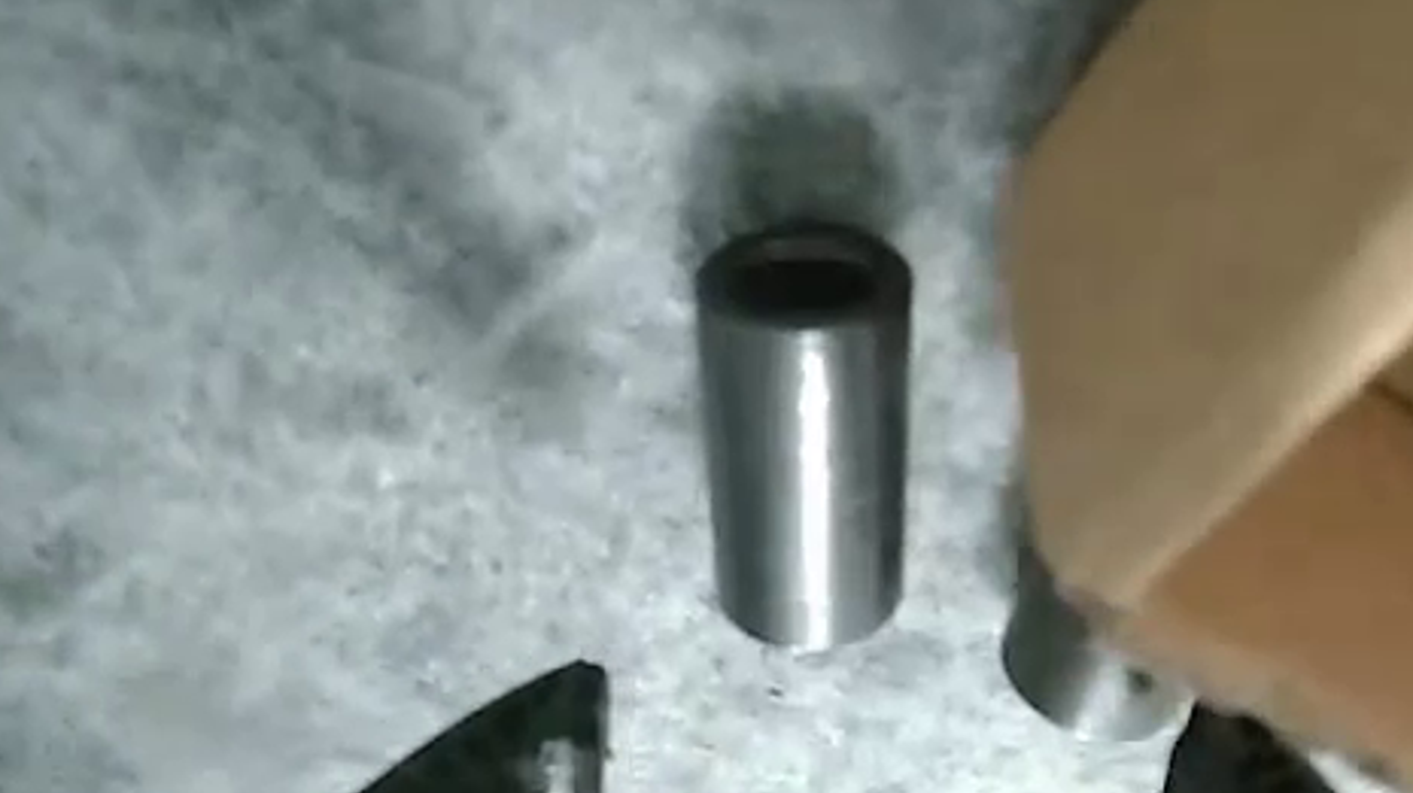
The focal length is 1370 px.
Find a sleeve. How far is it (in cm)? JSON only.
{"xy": [800, 442], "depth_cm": 11.5}
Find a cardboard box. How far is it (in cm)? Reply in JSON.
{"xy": [1317, 329], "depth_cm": 6.7}
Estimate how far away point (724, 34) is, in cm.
11.3
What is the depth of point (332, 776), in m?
0.169
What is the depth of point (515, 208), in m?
0.124
